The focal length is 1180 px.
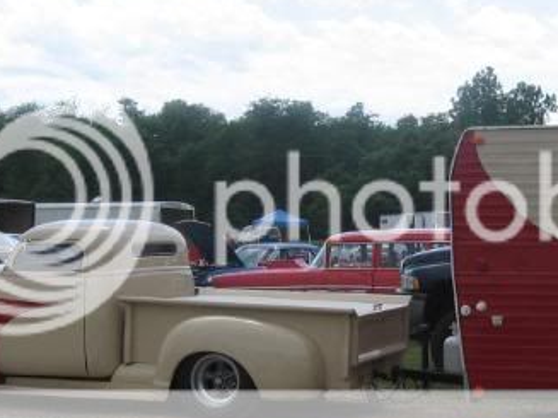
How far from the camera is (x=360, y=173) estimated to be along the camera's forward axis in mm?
77464

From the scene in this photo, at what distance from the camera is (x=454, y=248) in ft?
33.6

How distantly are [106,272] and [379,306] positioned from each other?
263 cm

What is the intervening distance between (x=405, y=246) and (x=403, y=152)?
5678 centimetres

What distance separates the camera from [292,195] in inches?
933

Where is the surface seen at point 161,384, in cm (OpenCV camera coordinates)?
(-105, 158, 1077)

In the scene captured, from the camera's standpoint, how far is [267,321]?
1057 centimetres

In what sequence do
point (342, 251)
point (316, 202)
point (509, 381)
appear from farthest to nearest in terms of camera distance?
point (316, 202), point (342, 251), point (509, 381)

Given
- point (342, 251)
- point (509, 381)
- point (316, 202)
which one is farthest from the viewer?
point (316, 202)

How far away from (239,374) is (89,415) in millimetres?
1511

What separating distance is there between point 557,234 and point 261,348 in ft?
8.99

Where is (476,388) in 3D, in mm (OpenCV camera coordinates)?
(1713, 1554, 10124)

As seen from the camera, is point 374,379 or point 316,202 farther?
point 316,202

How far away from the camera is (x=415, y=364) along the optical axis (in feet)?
49.9

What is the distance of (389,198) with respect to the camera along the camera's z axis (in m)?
54.4

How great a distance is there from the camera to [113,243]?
1159 centimetres

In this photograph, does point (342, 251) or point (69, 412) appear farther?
point (342, 251)

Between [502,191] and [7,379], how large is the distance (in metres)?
5.14

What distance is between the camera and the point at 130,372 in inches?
435

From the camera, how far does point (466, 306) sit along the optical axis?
10163 millimetres

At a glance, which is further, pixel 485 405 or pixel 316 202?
pixel 316 202

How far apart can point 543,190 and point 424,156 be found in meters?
60.2

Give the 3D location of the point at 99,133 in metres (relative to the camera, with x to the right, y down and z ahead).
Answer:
(-2.97, -1.25, 20.28)
